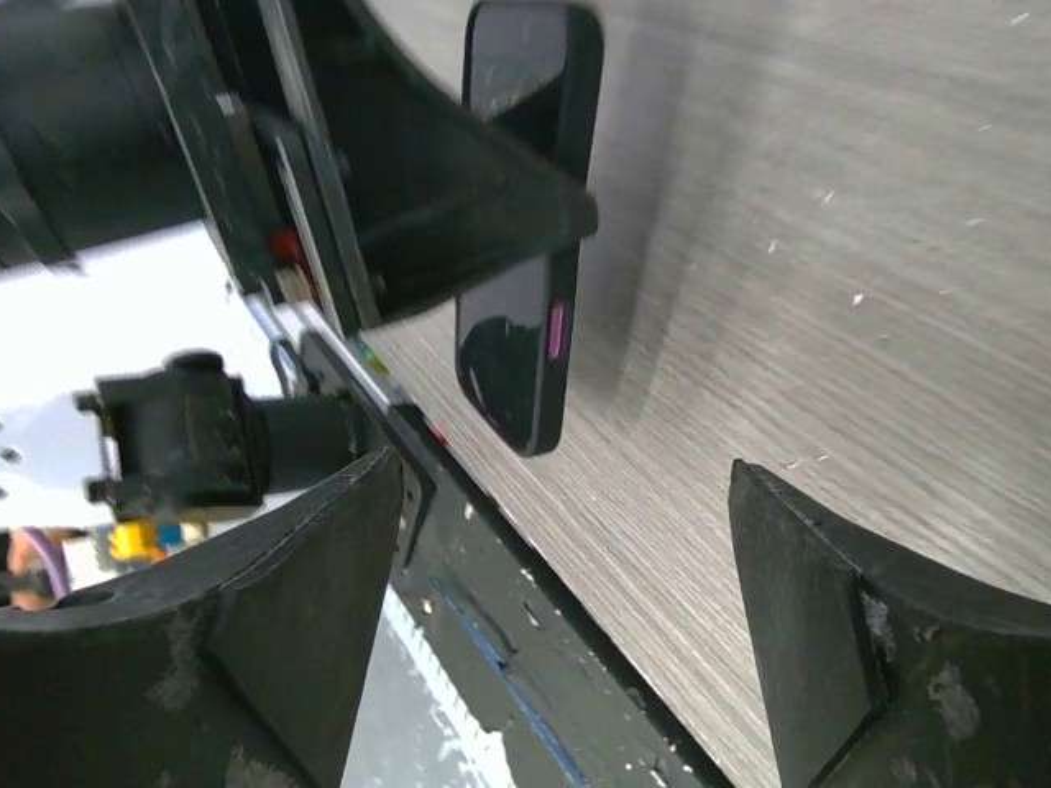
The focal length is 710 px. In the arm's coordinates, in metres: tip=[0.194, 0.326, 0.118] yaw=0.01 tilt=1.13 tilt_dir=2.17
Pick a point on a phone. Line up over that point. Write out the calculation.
Phone: at (534, 41)
Going straight down, the gripper lands at: (831, 446)
Error right in the image ≈ -0.054 m
Error up in the image ≈ 0.120 m
Image right, in the arm's axes = (cos(yaw), sin(yaw)) = (cos(0.01), sin(0.01)) = (1.000, 0.010)
Image up, in the arm's axes = (-sin(yaw), cos(yaw)) = (-0.010, 1.000)
Move = error right × image right + error up × image up = -0.054 × (1.000, 0.010) + 0.120 × (-0.010, 1.000) = (-0.055, 0.119) m
Goal = tip + move = (0.194, 0.326) + (-0.055, 0.119) = (0.139, 0.445) m
Distance to move = √((-0.055)² + 0.119²) = 0.131 m
Lined up before moving (within 0.02 m)? 0.131 ≥ 0.02, so no
